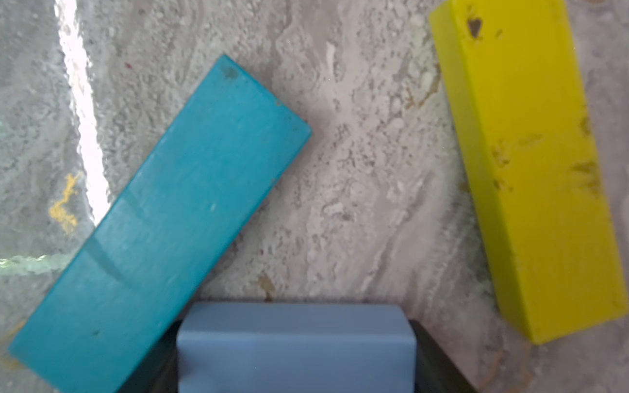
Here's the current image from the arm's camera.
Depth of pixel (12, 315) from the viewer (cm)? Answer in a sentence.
The depth is 9.6 cm.
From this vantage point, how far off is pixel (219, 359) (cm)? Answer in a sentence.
It's roughly 8.6 cm from the lens.
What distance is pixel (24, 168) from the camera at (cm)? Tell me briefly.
8.9 cm from the camera.
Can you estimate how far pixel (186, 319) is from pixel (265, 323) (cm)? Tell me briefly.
Approximately 2.2 cm.
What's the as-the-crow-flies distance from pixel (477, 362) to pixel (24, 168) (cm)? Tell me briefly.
About 14.7 cm apart.
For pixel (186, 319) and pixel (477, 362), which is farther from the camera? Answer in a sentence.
The more distant is pixel (477, 362).
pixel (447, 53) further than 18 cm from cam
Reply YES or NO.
NO.
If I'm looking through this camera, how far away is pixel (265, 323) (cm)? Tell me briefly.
Estimated at 8.9 cm.
